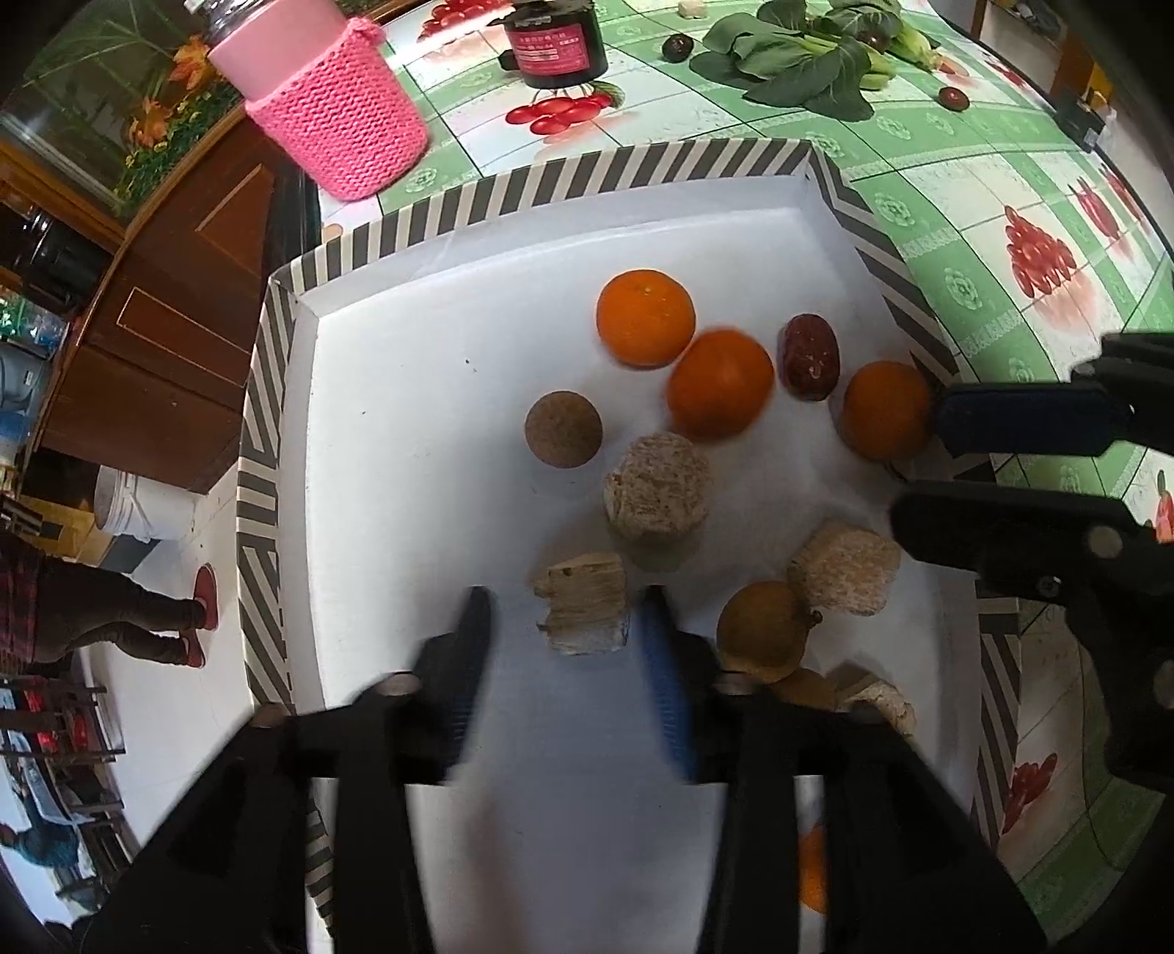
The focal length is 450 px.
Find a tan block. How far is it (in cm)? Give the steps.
Pixel: (582, 602)
Edge pixels: (577, 557), (587, 654)
Span in pixels = √((587 − 577)² + (654 − 557)²) = 98 px
True span ≈ 2.5 cm
Depth = focal length × true span / span in pixels = 450 × 2.5 / 98 = 11.5 cm
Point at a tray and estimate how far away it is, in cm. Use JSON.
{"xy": [412, 412], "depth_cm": 15.5}
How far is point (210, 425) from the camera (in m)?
1.031
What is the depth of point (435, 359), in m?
0.159
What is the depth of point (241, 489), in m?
0.119
